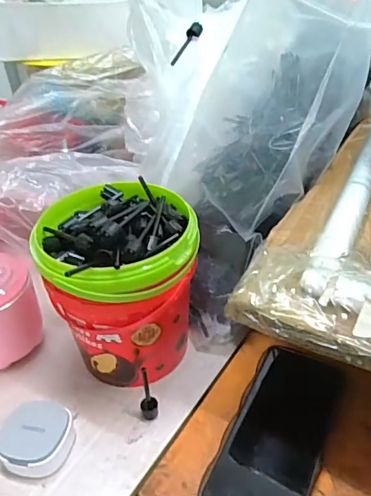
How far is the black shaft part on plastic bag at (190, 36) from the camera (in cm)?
50.7
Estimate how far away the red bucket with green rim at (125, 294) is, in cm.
42.1
